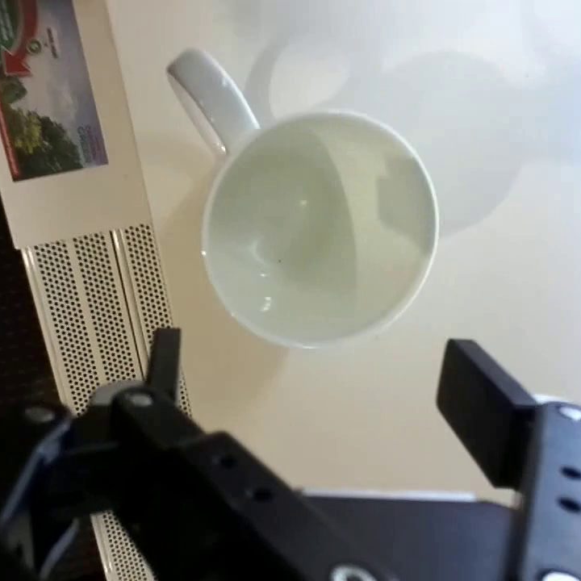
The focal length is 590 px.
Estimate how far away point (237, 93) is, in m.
0.22
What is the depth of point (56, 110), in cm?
45.8
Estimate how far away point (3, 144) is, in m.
0.46
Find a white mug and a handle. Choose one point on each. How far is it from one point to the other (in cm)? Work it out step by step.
White mug: pixel (321, 206), depth: about 31.0 cm
Handle: pixel (196, 71), depth: about 22.3 cm
Offset in the image plane: about 7.4 cm
Depth offset = 31.0 - 22.3 = 8.7 cm
Straight-line distance = sqrt(offset in the image plane^2 + depth offset^2) = sqrt(7.4^2 + 8.7^2) = 11.4 cm
